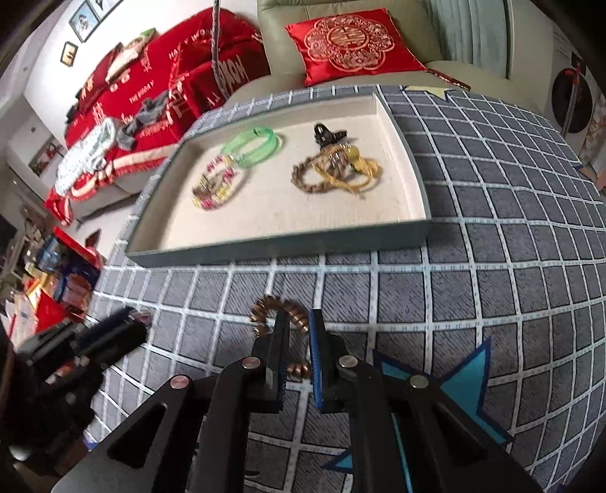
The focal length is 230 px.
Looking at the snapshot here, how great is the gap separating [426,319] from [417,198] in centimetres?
8.6

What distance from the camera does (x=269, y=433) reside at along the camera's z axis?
12.5 cm

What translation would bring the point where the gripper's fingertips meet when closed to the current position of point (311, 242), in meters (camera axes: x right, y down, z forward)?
(0.009, -0.048, 0.031)

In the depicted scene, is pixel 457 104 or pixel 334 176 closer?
pixel 334 176

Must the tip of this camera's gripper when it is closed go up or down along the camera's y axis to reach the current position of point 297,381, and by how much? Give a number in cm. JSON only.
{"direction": "down", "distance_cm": 4.4}

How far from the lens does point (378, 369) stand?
0.423ft

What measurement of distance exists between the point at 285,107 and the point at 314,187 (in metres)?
0.150

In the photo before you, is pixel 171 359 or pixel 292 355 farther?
pixel 171 359

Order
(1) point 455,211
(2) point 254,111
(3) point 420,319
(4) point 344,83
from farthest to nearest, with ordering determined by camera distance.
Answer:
(4) point 344,83
(2) point 254,111
(1) point 455,211
(3) point 420,319

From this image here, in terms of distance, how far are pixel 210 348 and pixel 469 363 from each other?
0.190 meters

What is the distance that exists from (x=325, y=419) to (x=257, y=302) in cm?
9.8

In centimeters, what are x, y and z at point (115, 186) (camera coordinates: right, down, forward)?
(-120.2, -47.9, 114.7)

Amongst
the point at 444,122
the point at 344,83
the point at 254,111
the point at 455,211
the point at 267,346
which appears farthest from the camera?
the point at 344,83

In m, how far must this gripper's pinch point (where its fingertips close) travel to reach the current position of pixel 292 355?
0.035

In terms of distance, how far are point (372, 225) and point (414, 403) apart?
106mm

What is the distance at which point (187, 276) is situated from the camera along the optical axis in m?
0.208

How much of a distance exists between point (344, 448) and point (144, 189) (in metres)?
0.437

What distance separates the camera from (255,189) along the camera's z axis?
0.761 ft

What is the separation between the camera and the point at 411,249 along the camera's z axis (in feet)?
0.523

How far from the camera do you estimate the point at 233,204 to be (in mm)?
231

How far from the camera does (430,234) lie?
0.160 m

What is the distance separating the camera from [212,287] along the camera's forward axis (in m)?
0.193

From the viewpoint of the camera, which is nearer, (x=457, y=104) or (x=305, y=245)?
(x=305, y=245)

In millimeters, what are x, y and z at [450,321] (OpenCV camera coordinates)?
(103, 42, 127)

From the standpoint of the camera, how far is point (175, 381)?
0.212 feet

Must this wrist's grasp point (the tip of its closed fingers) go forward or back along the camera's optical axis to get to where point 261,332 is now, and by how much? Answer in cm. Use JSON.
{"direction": "forward", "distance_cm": 3.2}

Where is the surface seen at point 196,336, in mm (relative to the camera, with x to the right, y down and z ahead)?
(-84, 65, 175)
